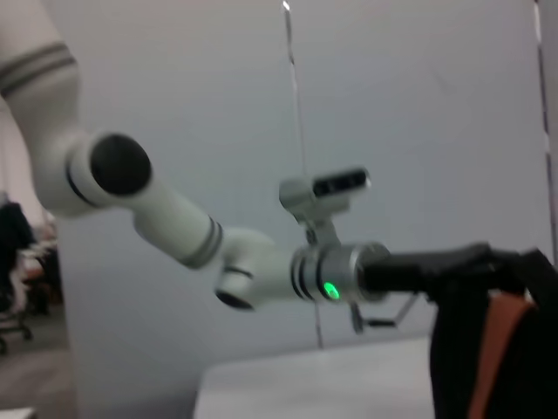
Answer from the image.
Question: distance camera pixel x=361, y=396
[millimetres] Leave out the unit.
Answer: 659

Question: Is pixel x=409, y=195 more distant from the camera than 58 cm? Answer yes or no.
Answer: Yes.

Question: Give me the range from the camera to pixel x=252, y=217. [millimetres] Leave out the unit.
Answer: 835

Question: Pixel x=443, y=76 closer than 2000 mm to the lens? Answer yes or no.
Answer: Yes.

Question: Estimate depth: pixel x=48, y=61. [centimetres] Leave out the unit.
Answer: 43.7

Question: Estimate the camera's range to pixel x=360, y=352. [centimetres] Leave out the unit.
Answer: 82.1

